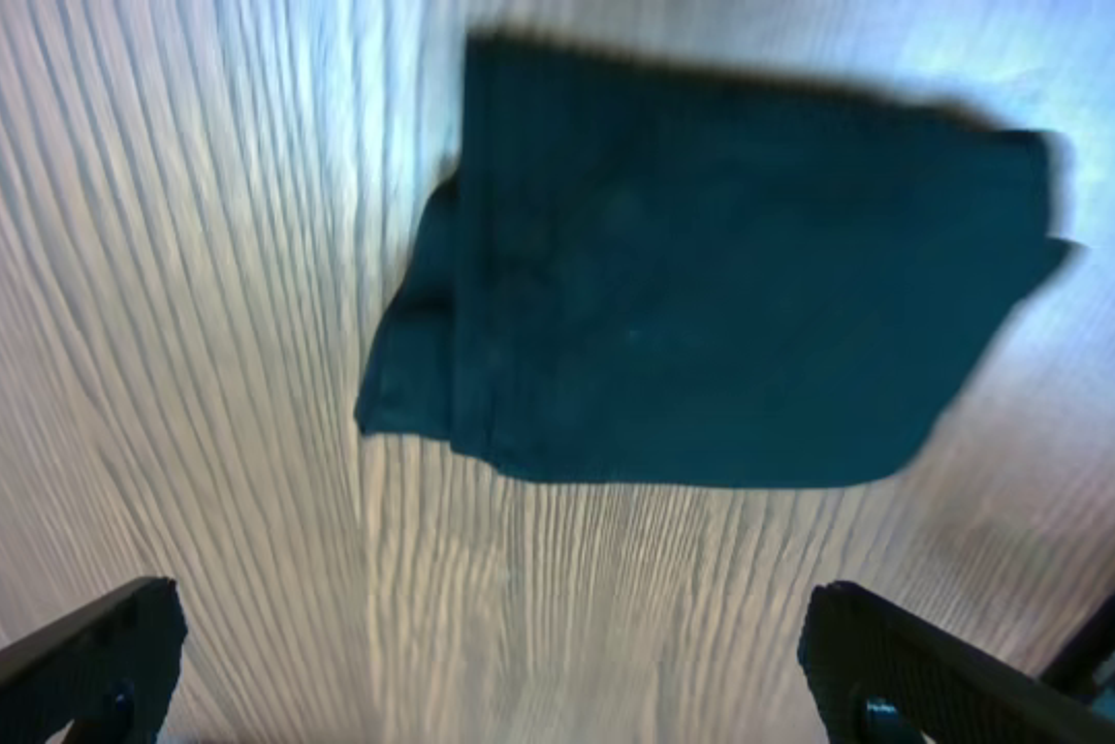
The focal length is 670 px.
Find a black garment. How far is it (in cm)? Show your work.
Pixel: (729, 259)
Edge pixels: (418, 243), (989, 334)
Size in pixels = sqrt((989 - 418)^2 + (334 - 243)^2) = 578 px
True size: about 18.7 cm
Depth = focal length * true size / size in pixels = 670 * 18.7 / 578 = 21.7 cm
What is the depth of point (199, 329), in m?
0.270
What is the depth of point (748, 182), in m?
0.203
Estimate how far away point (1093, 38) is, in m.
0.195
